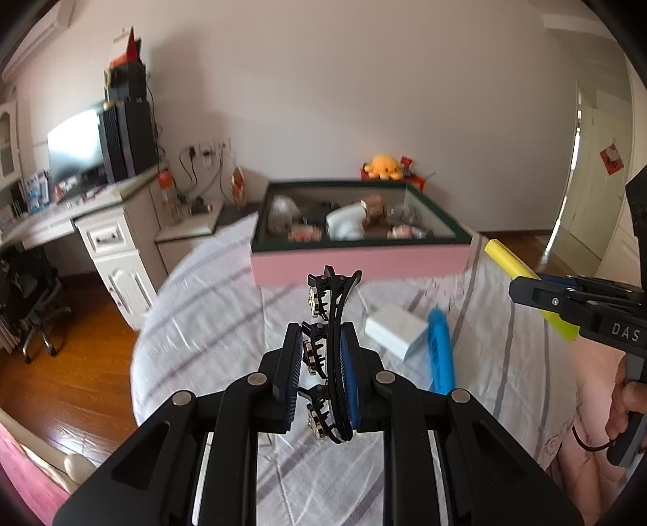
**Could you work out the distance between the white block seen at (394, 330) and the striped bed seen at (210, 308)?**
19.2 centimetres

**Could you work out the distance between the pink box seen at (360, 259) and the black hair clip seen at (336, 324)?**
17.2 centimetres

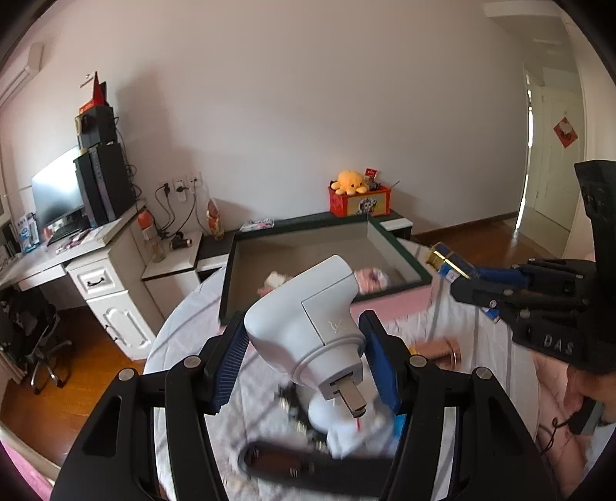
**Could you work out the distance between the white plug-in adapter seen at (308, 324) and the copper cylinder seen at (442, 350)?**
19.8 centimetres

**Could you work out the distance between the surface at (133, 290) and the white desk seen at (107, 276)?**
15.0 centimetres

